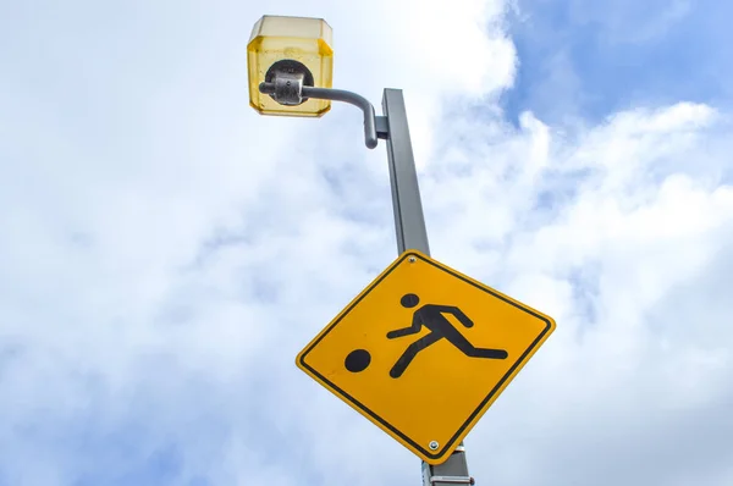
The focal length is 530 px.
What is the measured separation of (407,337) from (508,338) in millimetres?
424

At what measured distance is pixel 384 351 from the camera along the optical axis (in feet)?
7.05

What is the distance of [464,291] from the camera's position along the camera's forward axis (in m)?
2.42

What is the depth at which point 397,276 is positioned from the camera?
2.45 metres

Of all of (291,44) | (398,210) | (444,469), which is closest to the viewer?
(444,469)

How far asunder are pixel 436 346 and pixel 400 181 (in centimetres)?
104

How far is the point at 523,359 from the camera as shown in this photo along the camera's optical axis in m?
2.13

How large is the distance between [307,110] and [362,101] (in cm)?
64

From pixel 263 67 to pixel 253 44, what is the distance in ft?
0.54

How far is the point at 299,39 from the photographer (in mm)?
3373

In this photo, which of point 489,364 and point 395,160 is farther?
point 395,160

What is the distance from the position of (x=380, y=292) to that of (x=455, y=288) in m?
0.34

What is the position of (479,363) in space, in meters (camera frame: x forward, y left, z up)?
(2.09, -0.44, -0.47)

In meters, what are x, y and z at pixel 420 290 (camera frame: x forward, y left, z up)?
(2.40, -0.24, -0.21)

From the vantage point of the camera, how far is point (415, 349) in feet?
6.98

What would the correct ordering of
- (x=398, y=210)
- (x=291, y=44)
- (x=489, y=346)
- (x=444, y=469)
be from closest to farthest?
(x=444, y=469) → (x=489, y=346) → (x=398, y=210) → (x=291, y=44)

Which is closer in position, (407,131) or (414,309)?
(414,309)

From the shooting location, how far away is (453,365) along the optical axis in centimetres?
207

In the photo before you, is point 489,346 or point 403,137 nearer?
point 489,346

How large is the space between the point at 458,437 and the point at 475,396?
0.58 feet

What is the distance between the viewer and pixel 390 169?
3086mm

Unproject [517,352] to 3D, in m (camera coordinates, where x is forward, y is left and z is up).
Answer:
(2.16, -0.61, -0.44)

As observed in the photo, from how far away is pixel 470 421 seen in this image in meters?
1.92
